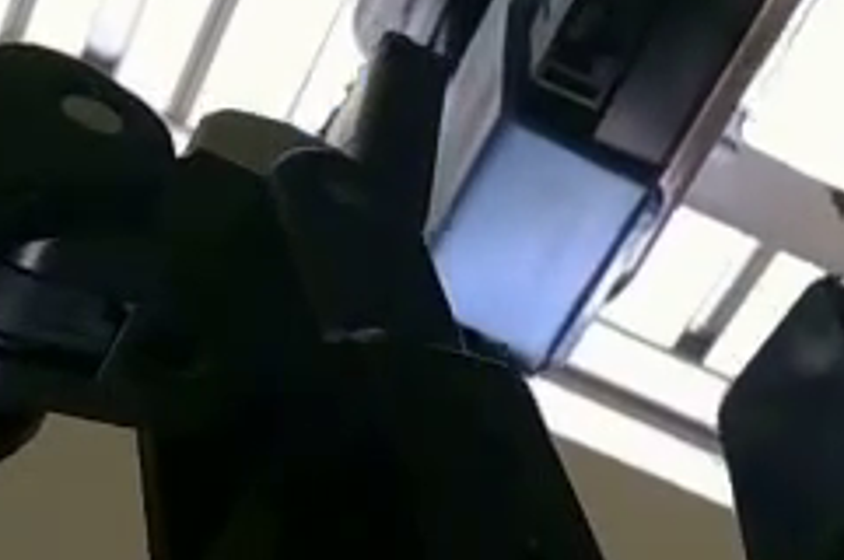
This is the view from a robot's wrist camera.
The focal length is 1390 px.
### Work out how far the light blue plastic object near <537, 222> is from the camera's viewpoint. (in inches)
Around 6.2 inches.

